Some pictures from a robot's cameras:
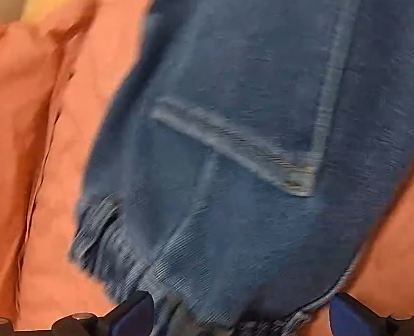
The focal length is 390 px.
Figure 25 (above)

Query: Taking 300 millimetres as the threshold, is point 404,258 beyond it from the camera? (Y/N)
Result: N
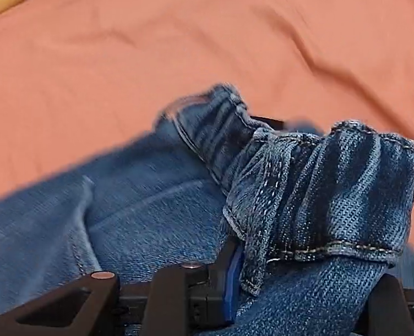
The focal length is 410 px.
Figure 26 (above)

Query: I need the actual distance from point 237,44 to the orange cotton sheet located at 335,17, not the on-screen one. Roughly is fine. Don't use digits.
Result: one hundred forty-three millimetres
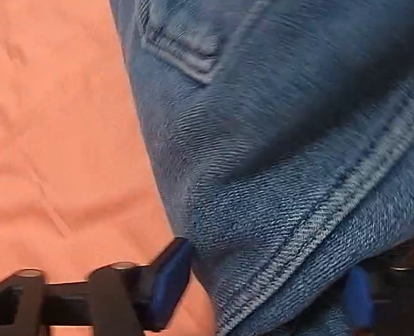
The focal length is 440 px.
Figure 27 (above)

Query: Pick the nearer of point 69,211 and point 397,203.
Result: point 397,203
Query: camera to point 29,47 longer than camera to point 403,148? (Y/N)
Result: Y
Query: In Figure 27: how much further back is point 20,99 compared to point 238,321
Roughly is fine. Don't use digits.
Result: two hundred eighty millimetres
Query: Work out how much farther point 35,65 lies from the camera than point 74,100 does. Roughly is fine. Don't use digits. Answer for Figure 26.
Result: sixty-six millimetres
